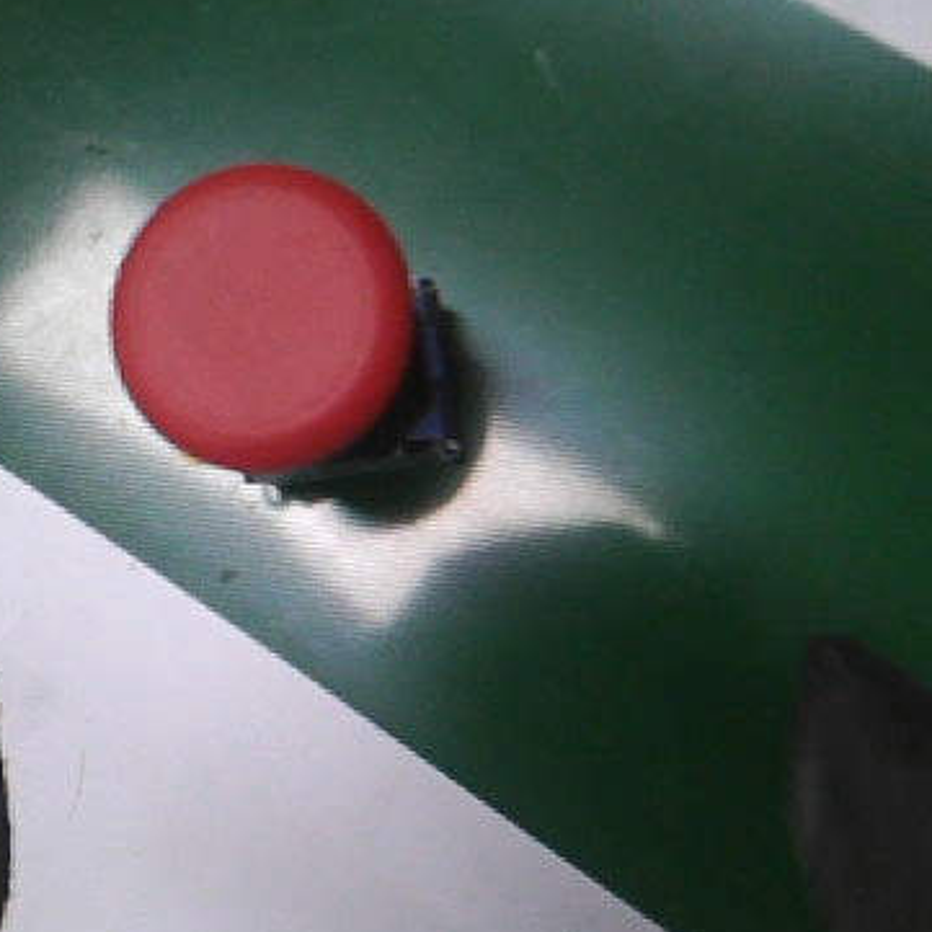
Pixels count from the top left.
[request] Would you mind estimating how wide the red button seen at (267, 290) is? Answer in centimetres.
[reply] 4
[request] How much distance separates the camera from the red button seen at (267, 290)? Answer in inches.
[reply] 6
